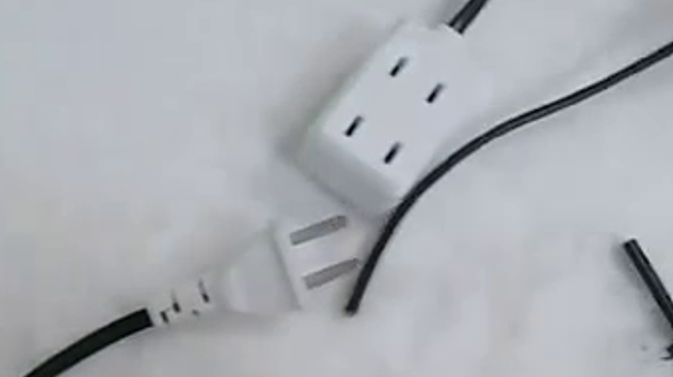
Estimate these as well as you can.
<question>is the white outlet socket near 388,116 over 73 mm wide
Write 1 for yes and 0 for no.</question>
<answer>0</answer>
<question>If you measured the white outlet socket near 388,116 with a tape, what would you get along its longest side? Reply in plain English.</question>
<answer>That's around 57 mm.</answer>
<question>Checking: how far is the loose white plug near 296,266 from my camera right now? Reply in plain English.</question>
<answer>Depth: 232 mm.</answer>
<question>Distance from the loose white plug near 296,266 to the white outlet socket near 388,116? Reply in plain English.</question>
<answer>The distance is about 48 mm.</answer>
